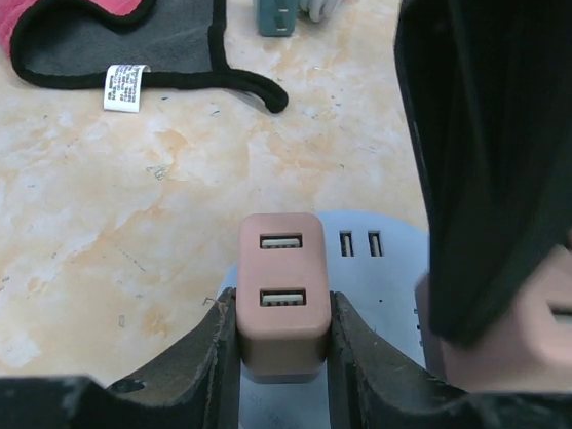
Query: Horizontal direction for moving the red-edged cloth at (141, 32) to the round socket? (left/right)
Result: right
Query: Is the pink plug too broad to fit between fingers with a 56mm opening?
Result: nope
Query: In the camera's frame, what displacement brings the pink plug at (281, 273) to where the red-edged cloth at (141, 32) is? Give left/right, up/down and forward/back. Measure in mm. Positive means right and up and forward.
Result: [-97, 152, 178]
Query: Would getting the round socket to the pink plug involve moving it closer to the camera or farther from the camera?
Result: closer
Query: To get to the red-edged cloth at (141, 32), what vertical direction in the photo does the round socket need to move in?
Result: up
